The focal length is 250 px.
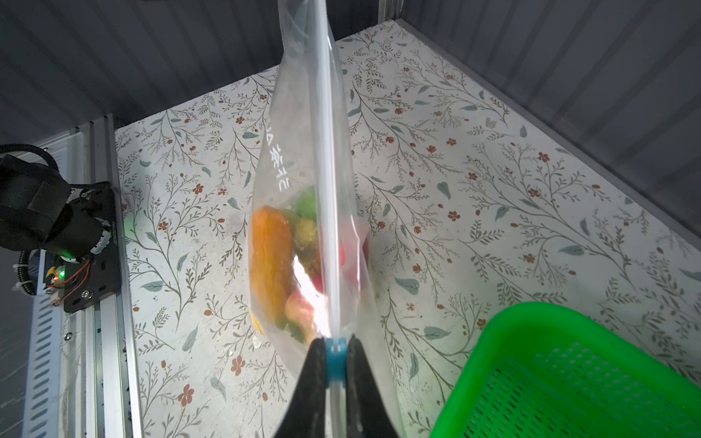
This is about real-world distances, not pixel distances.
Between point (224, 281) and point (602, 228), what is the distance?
54.0 cm

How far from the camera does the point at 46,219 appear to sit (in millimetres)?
296

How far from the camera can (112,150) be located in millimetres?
490

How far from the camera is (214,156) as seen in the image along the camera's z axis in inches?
18.25

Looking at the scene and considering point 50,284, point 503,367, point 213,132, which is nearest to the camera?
point 503,367

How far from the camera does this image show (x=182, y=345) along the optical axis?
31.5 centimetres

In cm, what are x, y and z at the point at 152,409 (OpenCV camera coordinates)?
(-21.4, 21.4, 28.5)

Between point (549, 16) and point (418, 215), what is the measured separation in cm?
37.3

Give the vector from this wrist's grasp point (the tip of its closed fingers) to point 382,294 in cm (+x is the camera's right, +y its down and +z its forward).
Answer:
(6.1, 5.1, 23.3)

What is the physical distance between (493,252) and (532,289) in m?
0.059

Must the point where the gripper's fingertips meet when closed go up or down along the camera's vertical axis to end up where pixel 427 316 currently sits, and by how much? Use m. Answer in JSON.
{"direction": "down", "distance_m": 0.072}

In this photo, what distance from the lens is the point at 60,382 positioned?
1.002 feet

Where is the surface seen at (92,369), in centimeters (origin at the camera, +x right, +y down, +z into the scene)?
(-31.0, 18.6, 31.2)

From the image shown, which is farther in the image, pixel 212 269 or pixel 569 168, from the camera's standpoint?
pixel 569 168

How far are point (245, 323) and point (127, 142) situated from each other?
44.5cm

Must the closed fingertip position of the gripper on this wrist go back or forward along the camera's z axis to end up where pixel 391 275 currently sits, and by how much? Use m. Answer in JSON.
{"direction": "forward", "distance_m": 0.244}

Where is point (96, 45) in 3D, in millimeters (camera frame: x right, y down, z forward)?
(-450, -295, 460)

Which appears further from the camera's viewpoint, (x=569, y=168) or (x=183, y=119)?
(x=183, y=119)

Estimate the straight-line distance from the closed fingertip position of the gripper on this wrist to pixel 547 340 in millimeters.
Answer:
254

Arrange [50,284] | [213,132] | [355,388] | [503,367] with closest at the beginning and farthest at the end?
[355,388], [503,367], [50,284], [213,132]

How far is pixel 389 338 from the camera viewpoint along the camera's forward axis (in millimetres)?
303

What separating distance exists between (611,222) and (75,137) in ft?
3.184

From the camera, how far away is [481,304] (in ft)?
1.026

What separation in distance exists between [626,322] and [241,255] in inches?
19.54

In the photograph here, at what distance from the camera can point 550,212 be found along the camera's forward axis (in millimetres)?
364

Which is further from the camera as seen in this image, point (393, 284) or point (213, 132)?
point (213, 132)

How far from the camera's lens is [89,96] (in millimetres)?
509
